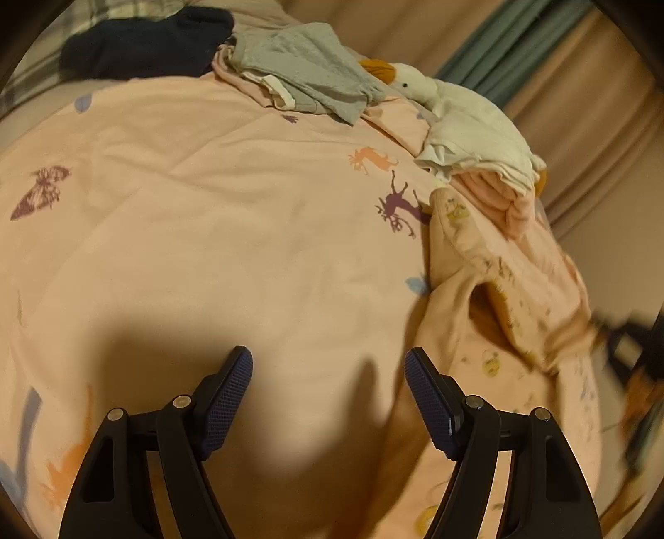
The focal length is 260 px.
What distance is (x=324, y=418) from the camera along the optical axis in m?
0.113

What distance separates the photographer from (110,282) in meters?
0.092

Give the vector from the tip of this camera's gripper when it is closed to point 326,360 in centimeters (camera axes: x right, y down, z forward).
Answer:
(-0.2, 0.5, 0.1)

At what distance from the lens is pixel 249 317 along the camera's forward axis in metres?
0.124

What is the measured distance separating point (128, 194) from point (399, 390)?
0.694ft

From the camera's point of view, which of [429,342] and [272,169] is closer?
[429,342]

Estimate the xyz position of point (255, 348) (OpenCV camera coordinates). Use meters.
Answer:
(-0.036, 0.031, 0.117)

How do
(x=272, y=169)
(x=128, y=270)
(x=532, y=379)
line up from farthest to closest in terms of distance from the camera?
(x=532, y=379) → (x=272, y=169) → (x=128, y=270)

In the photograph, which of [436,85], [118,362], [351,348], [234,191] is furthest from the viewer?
[436,85]

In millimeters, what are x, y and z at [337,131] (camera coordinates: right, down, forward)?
(10, -222, 322)

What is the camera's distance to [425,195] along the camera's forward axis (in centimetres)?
32.2

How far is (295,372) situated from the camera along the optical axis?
0.120 metres

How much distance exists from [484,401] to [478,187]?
496 mm

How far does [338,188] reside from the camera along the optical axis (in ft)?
0.750

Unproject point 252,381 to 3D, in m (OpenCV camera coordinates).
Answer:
(-0.036, 0.045, 0.108)

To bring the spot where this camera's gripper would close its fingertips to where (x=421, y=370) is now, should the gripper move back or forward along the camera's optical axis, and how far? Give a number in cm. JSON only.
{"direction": "back", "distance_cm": 3.6}

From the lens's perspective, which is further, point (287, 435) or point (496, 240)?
point (496, 240)

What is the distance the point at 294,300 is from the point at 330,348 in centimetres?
3.3

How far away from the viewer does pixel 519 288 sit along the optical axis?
0.346m

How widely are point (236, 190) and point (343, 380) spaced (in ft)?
0.469

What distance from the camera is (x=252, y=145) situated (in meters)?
0.202

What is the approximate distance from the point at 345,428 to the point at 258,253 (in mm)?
109

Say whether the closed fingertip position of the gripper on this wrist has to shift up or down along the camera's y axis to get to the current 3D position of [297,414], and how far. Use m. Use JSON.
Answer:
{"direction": "down", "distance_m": 0.026}

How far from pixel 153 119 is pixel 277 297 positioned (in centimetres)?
21.9

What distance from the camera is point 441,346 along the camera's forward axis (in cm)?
14.7

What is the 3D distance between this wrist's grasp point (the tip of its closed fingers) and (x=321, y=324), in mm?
17

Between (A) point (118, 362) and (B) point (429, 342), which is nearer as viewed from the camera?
(A) point (118, 362)
